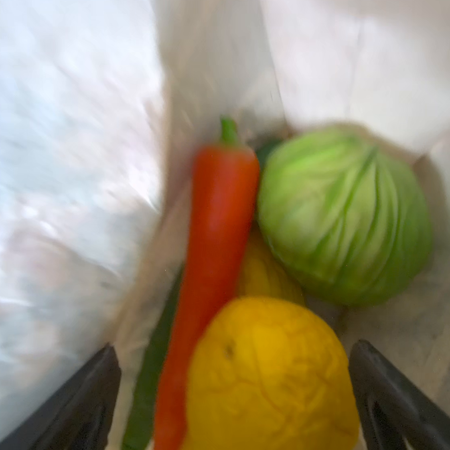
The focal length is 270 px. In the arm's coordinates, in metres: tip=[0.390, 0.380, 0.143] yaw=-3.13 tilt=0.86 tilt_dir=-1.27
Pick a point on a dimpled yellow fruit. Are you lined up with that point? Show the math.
Dimpled yellow fruit: pixel (272, 375)
Spot straight below the gripper: (238, 354)
Offset right in the image ≈ 0.013 m
Offset up in the image ≈ -0.006 m
Image right, in the arm's axes = (cos(yaw), sin(yaw)) = (cos(-3.13), sin(-3.13)) = (-1.000, -0.012)
Image up, in the arm's axes = (-sin(yaw), cos(yaw)) = (0.012, -1.000)
Move = offset right × image right + offset up × image up = 0.013 × (-1.000, -0.012) + (-0.006) × (0.012, -1.000) = (-0.013, 0.006) m
New position = tip + move = (0.390, 0.380) + (-0.013, 0.006) = (0.377, 0.386) m
Distance to move = √((-0.013)² + 0.006²) = 0.014 m
Lined up (within 0.02 m)? 0.014 < 0.02, so yes
